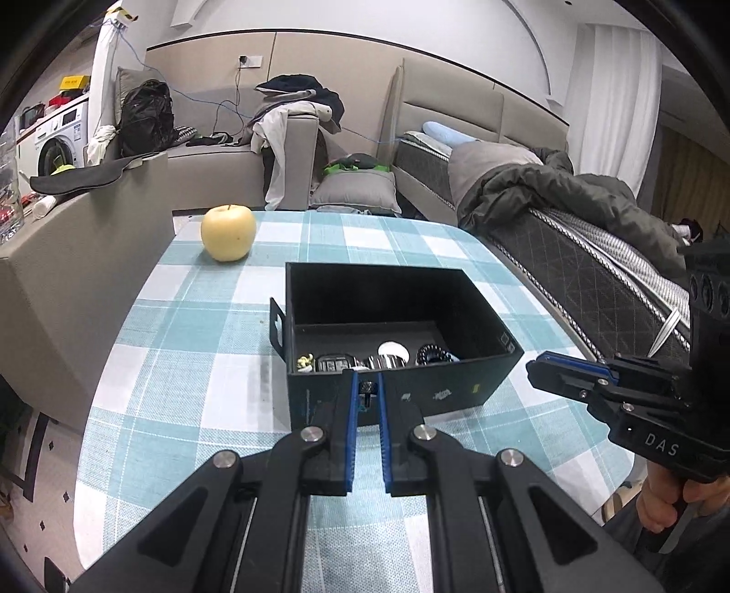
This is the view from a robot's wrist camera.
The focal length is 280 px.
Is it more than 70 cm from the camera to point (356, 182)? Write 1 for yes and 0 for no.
1
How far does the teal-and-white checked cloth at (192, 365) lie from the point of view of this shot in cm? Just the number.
21.0
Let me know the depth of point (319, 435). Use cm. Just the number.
7.7
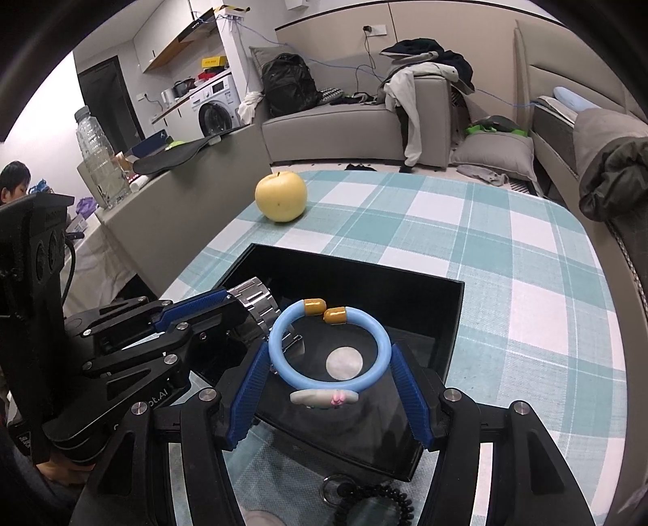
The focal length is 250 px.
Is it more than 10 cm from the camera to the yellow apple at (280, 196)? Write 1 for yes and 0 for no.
1
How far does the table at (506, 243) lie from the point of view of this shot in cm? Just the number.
24.8
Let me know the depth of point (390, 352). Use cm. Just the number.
11.1
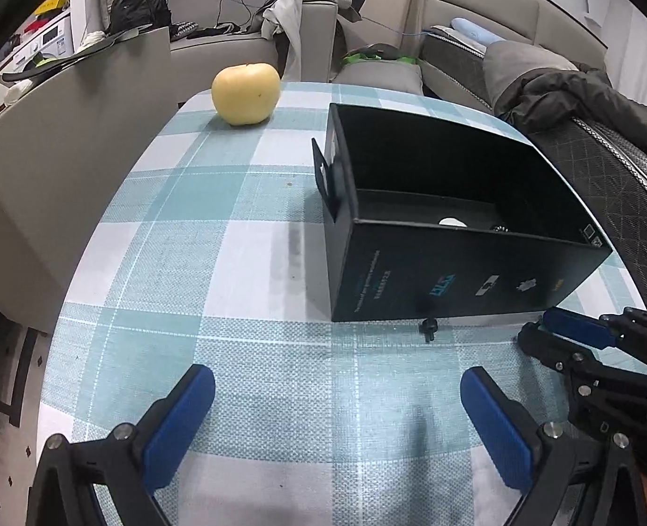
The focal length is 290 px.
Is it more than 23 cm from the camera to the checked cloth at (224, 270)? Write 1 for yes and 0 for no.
0
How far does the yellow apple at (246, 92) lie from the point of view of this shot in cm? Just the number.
24.5
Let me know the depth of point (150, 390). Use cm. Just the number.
11.7
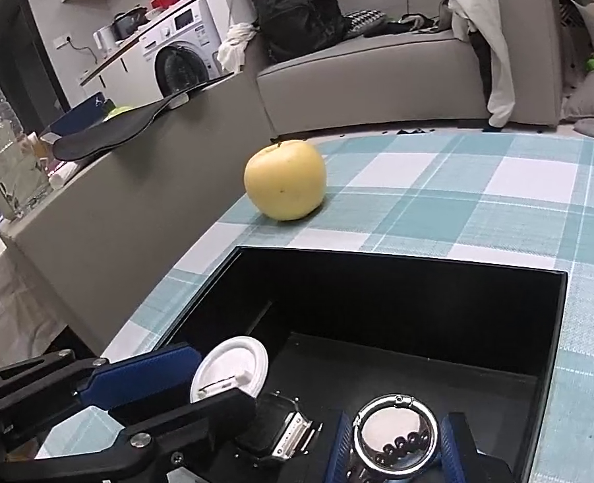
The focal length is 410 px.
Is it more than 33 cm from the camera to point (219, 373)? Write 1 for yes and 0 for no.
0
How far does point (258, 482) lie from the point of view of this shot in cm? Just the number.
18.0
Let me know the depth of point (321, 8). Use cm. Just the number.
145.5
